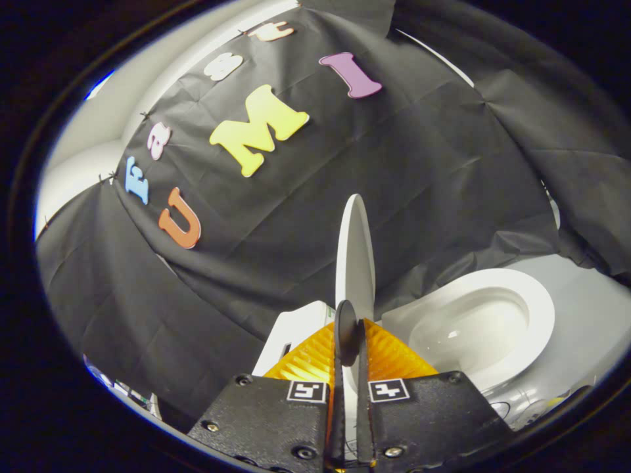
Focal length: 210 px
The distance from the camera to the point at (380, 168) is 851mm.
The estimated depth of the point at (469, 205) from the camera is 829mm.
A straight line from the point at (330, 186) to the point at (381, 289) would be 708mm long.
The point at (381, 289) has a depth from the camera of 1125mm.
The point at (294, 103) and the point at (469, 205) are 991mm apart.
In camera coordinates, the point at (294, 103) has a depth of 736mm.
